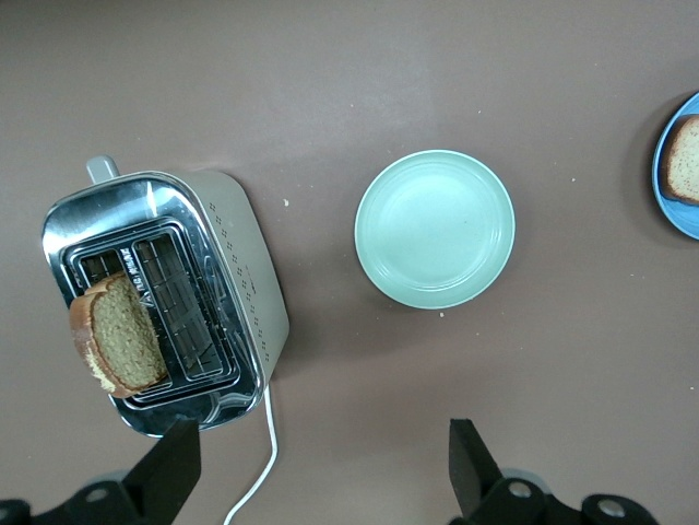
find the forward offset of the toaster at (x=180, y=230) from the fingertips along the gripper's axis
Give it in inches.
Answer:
8.2 in
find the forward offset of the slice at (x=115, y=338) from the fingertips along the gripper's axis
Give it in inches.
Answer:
7.8 in
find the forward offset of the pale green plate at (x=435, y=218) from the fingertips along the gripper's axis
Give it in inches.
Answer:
15.1 in
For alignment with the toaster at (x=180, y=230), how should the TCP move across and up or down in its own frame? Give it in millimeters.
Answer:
139 mm to the left; 76 mm up
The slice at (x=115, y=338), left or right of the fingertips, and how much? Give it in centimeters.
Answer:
19.6 cm to the left
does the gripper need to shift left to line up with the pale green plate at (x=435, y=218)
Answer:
no
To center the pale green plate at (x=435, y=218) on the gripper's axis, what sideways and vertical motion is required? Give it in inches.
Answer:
4.5 in to the right; 3.6 in up
